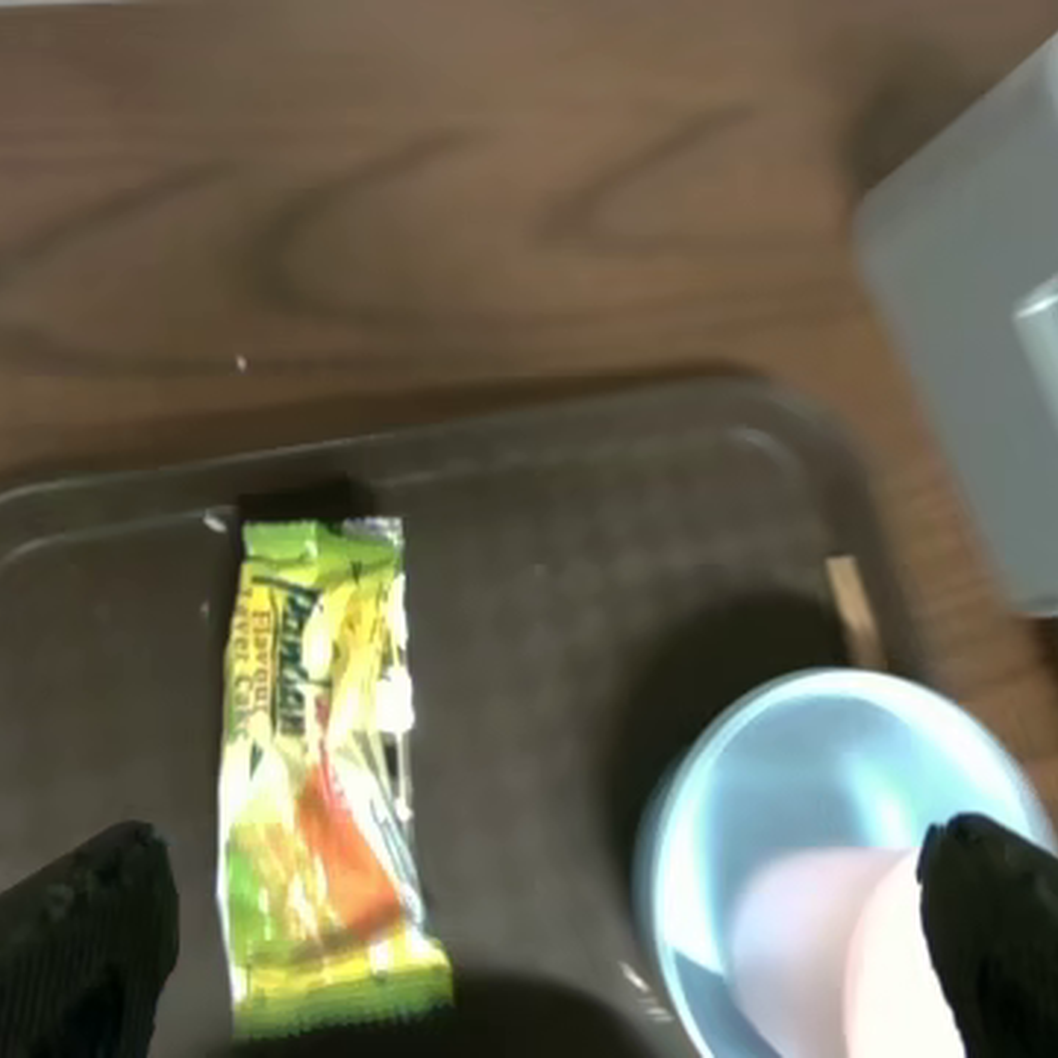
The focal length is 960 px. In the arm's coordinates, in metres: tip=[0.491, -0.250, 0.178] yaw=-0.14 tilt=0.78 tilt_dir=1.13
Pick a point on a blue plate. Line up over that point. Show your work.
Blue plate: pixel (844, 759)
Going straight down, the gripper lands at: (356, 832)
Gap right in the image ≈ 0.149 m
Gap up in the image ≈ 0.021 m
Image right, in the arm's axes = (cos(yaw), sin(yaw)) = (cos(-0.14), sin(-0.14)) = (0.990, -0.140)
Image up, in the arm's axes = (-sin(yaw), cos(yaw)) = (0.140, 0.990)
Move = gap right × image right + gap up × image up = 0.149 × (0.990, -0.140) + 0.021 × (0.140, 0.990) = (0.150, 0.000) m
Target = tip + move = (0.491, -0.250) + (0.150, 0.000) = (0.641, -0.250) m
Length of the move = √(0.150² + 0.000²) = 0.150 m
Lined up already (within 0.02 m)? 0.150 ≥ 0.02, so no
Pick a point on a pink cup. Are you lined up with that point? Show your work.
Pink cup: pixel (833, 965)
Going straight down, the gripper lands at: (356, 832)
Gap right in the image ≈ 0.100 m
Gap up in the image ≈ -0.027 m
Image right, in the arm's axes = (cos(yaw), sin(yaw)) = (cos(-0.14), sin(-0.14)) = (0.990, -0.140)
Image up, in the arm's axes = (-sin(yaw), cos(yaw)) = (0.140, 0.990)
Move = gap right × image right + gap up × image up = 0.100 × (0.990, -0.140) + (-0.027) × (0.140, 0.990) = (0.095, -0.041) m
Target = tip + move = (0.491, -0.250) + (0.095, -0.041) = (0.586, -0.291) m
Length of the move = √(0.095² + (-0.041)²) = 0.103 m
Lined up (within 0.02 m)? 0.103 ≥ 0.02, so no
